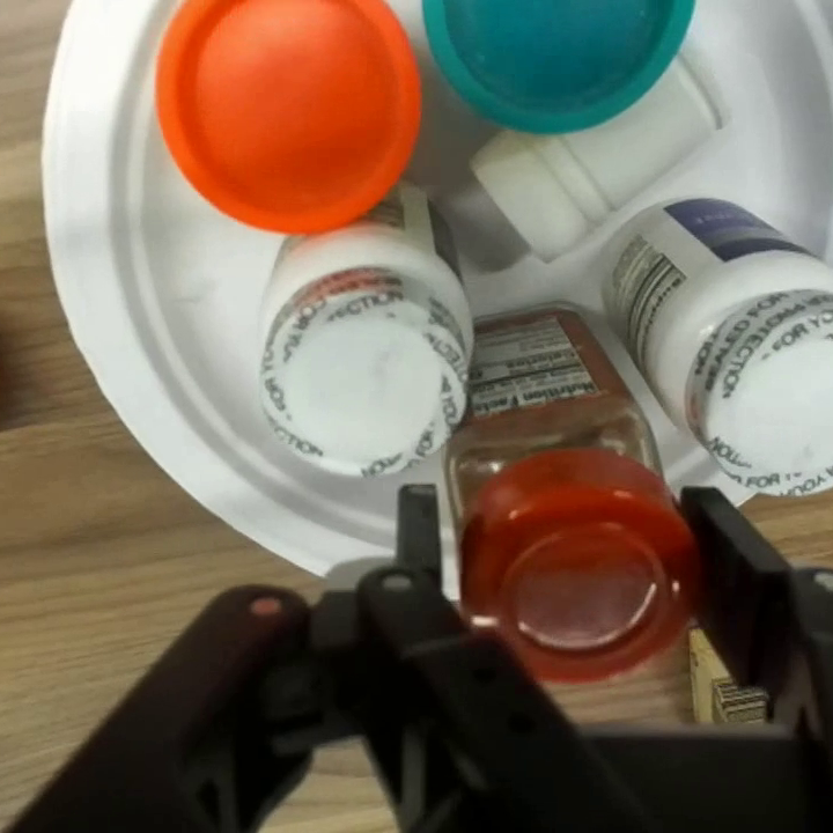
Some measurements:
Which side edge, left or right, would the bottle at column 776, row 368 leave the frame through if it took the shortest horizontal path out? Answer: right
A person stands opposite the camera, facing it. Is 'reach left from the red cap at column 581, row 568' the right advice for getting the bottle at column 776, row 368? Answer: yes
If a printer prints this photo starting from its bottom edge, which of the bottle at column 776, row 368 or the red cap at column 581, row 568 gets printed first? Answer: the red cap
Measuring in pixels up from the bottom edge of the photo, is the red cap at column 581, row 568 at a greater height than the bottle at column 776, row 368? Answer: no
